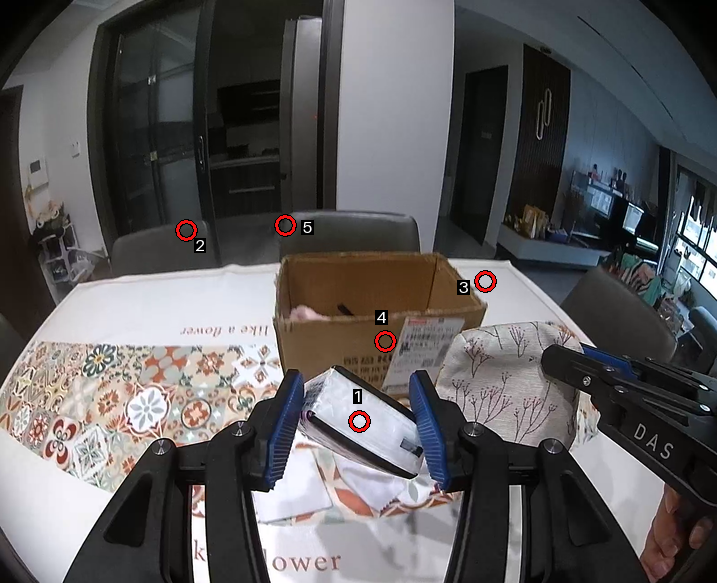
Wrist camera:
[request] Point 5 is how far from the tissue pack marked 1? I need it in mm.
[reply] 678 mm.
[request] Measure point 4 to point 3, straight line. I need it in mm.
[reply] 488 mm.
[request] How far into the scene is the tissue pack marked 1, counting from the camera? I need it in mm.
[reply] 95 mm.
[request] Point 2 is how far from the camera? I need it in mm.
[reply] 652 mm.
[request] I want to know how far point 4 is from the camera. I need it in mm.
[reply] 287 mm.
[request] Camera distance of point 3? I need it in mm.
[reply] 664 mm.
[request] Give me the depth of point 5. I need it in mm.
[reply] 705 mm.
